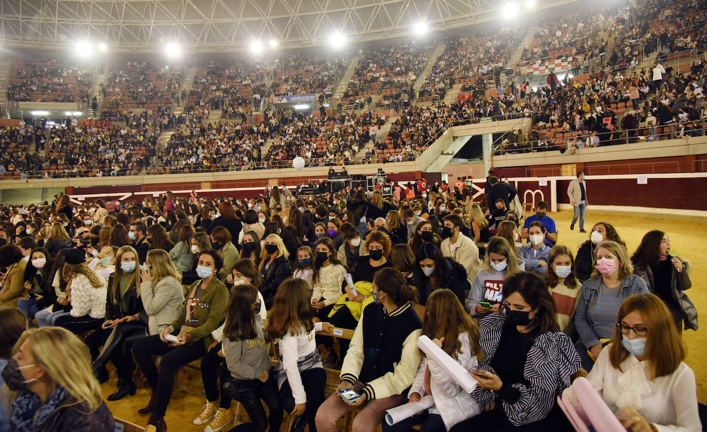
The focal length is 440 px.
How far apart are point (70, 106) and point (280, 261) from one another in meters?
40.3

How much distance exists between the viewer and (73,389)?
2727 mm

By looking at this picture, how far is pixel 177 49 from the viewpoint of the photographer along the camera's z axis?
131ft

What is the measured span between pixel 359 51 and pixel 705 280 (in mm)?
38290

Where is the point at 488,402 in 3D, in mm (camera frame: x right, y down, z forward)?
(1050, 1448, 3416)

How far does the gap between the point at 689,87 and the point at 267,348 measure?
2057 cm

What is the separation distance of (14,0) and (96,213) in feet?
114

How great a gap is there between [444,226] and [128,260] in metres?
4.88

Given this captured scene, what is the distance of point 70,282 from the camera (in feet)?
20.5

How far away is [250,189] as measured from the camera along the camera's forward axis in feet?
92.4

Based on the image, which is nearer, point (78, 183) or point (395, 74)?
point (78, 183)

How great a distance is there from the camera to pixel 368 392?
3.65 metres

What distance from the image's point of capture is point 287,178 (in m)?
29.0

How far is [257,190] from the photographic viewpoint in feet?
92.5

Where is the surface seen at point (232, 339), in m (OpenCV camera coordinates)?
(-1.15, 1.18, 4.19)

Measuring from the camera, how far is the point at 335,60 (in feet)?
137

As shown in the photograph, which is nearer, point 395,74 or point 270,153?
point 270,153

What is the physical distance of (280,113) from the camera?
35906 mm

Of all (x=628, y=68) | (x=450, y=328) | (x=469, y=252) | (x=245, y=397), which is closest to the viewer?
(x=450, y=328)

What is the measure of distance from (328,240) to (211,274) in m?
1.55

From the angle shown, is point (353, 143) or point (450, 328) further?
point (353, 143)

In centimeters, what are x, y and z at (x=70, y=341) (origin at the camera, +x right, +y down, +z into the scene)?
(-183, 81, 283)

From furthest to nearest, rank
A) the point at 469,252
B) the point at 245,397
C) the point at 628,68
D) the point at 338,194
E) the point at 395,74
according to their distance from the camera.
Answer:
the point at 395,74, the point at 628,68, the point at 338,194, the point at 469,252, the point at 245,397
